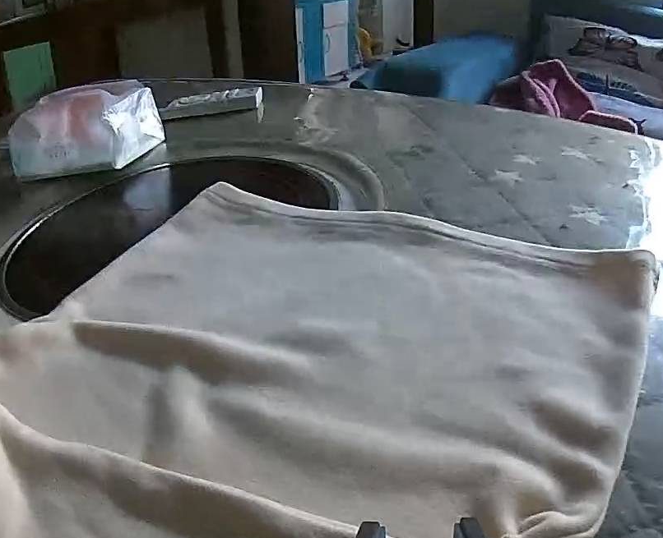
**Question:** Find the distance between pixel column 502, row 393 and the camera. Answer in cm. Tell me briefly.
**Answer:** Relative to the camera, pixel column 502, row 393 sits at a depth of 22.0 centimetres.

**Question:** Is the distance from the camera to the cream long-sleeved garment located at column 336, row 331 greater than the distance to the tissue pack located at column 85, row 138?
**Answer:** Nope.

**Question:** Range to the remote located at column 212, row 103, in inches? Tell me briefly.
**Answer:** The remote located at column 212, row 103 sits 24.2 inches from the camera.

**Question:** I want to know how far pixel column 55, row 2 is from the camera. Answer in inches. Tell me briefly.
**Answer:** From the lens, pixel column 55, row 2 is about 90.0 inches away.

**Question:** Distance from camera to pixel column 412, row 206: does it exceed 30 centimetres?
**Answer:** Yep.

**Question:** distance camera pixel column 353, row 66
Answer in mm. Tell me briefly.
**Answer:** Pixel column 353, row 66 lies at roughly 3842 millimetres from the camera.

